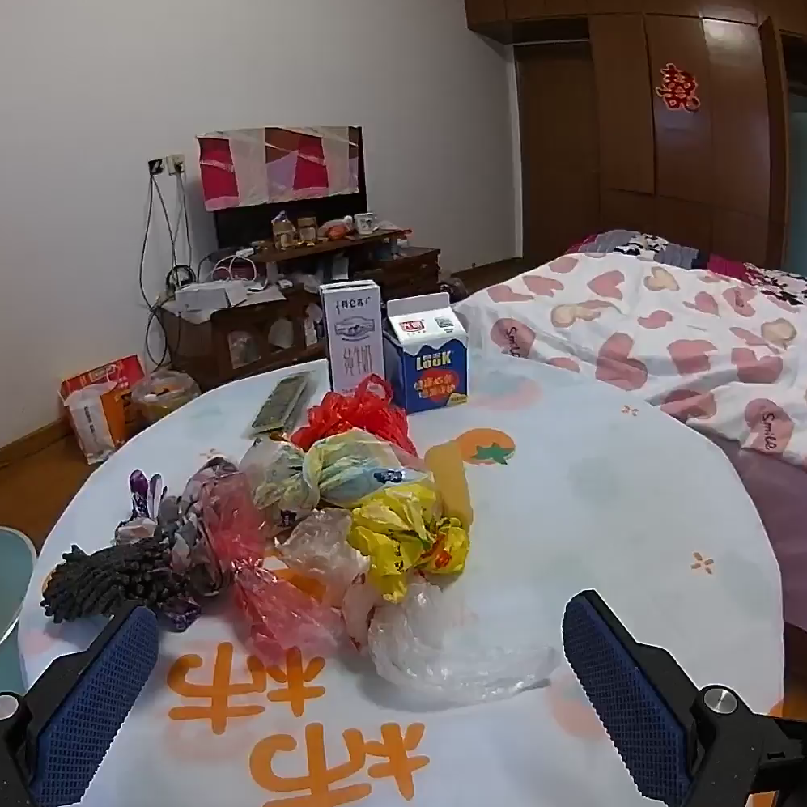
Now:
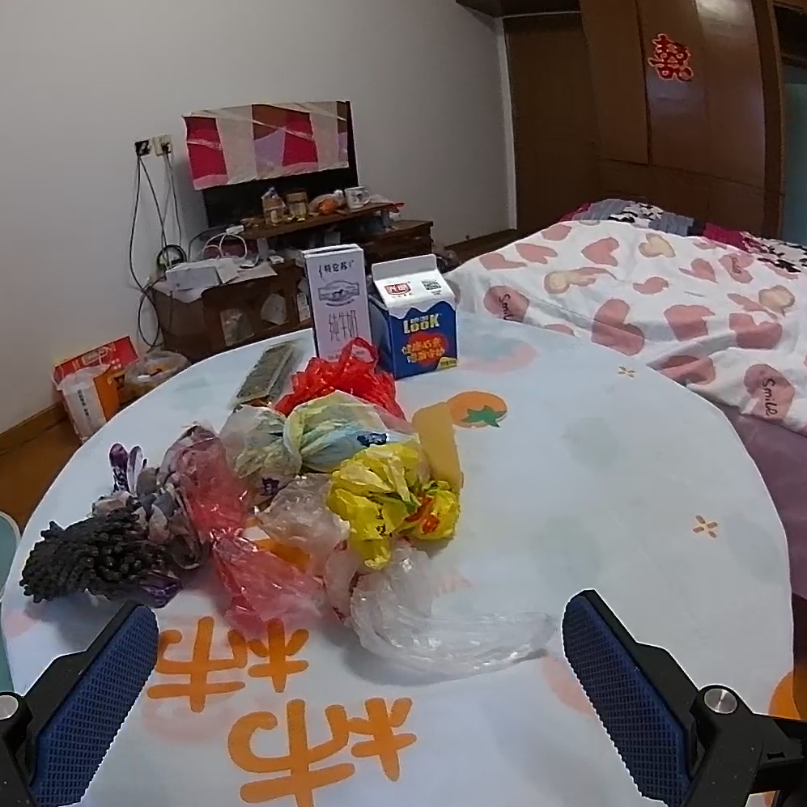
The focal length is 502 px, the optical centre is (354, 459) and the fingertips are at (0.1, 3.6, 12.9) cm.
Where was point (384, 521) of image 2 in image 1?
[402, 558]
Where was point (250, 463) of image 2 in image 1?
[269, 495]
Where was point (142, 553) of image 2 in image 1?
[170, 582]
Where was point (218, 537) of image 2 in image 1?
[239, 567]
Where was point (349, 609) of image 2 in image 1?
[366, 640]
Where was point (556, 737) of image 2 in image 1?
[558, 763]
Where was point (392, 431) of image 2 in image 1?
[406, 469]
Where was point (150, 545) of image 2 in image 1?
[176, 574]
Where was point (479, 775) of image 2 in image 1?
[486, 796]
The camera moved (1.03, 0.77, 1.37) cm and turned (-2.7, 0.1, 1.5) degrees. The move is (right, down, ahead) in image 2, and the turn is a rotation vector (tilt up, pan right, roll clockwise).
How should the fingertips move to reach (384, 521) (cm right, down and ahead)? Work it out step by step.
Match in image 1: (402, 558)
Lens distortion: small
With the camera's turn undone = (402, 558) rotated by (2.7, -0.1, -1.5) degrees = (403, 532)
Disparity in x = 403 - 384 = 19 px
Pixels from centre = 403 - 354 = 49 px
Depth = (focal length * move right - pixels from centre * move ahead) / disparity = (502 * 1.03 - 49 * 1.37) / 19 = (517.06 - 67.13) / 19 = 449.93 / 19 = 23.7 cm
Right of the camera = (x - centre x) * depth / focal length = (384 - 354) * 23.7 / 502 = 1.4 cm
Down from the camera = (y - centre y) * depth / focal length = (521 - 459) * 23.7 / 502 = 2.9 cm
From the fingertips = (right, down, depth) - fingertips = (1.4, 2.9, 23.7) - (0.1, 3.6, 12.9) = (1.3, -0.7, 10.8) cm
Is that point where the fingertips would close? no
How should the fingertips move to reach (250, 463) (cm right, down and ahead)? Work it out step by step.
Match in image 1: (269, 495)
Lens distortion: small
With the camera's turn undone = (269, 495) rotated by (2.7, -0.1, -1.5) degrees = (269, 474)
Disparity in x = 269 - 250 = 19 px
Pixels from centre = 269 - 354 = -85 px
Depth = (focal length * move right - pixels from centre * move ahead) / disparity = (502 * 1.03 - (-85) * 1.37) / 19 = (517.06 - (-116.45)) / 19 = 633.51 / 19 = 33.3 cm
Right of the camera = (x - centre x) * depth / focal length = (250 - 354) * 33.3 / 502 = -6.9 cm
Down from the camera = (y - centre y) * depth / focal length = (463 - 459) * 33.3 / 502 = 0.3 cm
From the fingertips = (right, down, depth) - fingertips = (-6.9, 0.3, 33.3) - (0.1, 3.6, 12.9) = (-7.0, -3.3, 20.4) cm
Is that point where the fingertips would close? no
